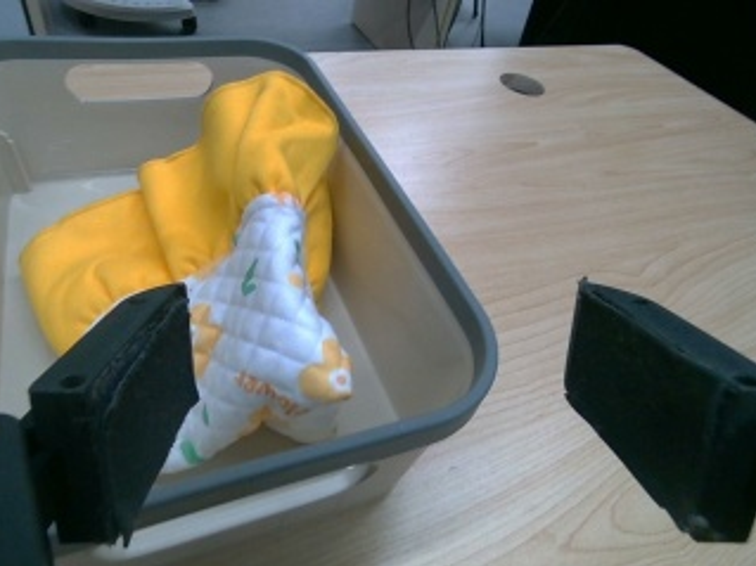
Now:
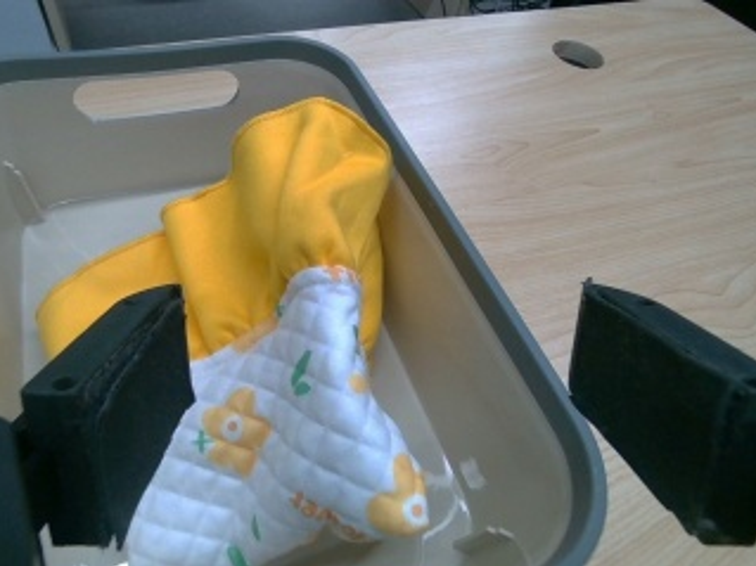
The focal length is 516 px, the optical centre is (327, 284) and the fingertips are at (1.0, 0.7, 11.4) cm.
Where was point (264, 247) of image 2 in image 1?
[224, 189]
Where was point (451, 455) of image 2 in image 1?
[384, 381]
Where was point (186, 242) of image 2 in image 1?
[158, 194]
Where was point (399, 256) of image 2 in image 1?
[346, 217]
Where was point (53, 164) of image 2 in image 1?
[43, 138]
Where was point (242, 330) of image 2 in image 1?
[204, 262]
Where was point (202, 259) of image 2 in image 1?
[172, 208]
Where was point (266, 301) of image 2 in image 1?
[226, 238]
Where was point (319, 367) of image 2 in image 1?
[264, 269]
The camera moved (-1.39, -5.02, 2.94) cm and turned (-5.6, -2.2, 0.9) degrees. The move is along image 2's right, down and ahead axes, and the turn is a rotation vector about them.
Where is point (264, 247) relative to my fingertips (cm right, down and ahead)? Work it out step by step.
Match in image 1: (224, 189)
Lens distortion: small
Corrected for the turn = (224, 189) rotated by (5.6, 2.2, -0.9) degrees = (240, 138)
Disparity in y = 138 − 247 = -109 px
Pixels from centre = 138 − 284 = -146 px
Depth = (focal length × move down − pixels from centre × move ahead) / disparity = (516 × (-5.02) − (-146) × 2.94) / (-109) = (-2590.32 − (-429.24)) / (-109) = -2161.08 / (-109) = 19.8 cm
Right of the camera = (x − centre x) × depth / focal length = (264 − 327) × 19.8 / 516 = -2.4 cm
Down from the camera = (y − centre y) × depth / focal length = (247 − 284) × 19.8 / 516 = -1.4 cm
Offset = (right, down, depth) − fingertips = (-2.4, -1.4, 19.8) − (1.0, 0.7, 11.4) = (-3.4, -2.1, 8.4) cm
Between the fingers? no
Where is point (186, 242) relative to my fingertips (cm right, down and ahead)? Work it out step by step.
Match in image 1: (158, 194)
Lens distortion: small
Corrected for the turn = (158, 194) rotated by (5.6, 2.2, -0.9) degrees = (174, 145)
Disparity in y = 145 − 242 = -97 px
Pixels from centre = 145 − 284 = -139 px
Depth = (focal length × move down − pixels from centre × move ahead) / disparity = (516 × (-5.02) − (-139) × 2.94) / (-97) = (-2590.32 − (-408.66)) / (-97) = -2181.66 / (-97) = 22.5 cm
Right of the camera = (x − centre x) × depth / focal length = (186 − 327) × 22.5 / 516 = -6.1 cm
Down from the camera = (y − centre y) × depth / focal length = (242 − 284) × 22.5 / 516 = -1.8 cm
Offset = (right, down, depth) − fingertips = (-6.1, -1.8, 22.5) − (1.0, 0.7, 11.4) = (-7.1, -2.5, 11.1) cm
Between the fingers? no
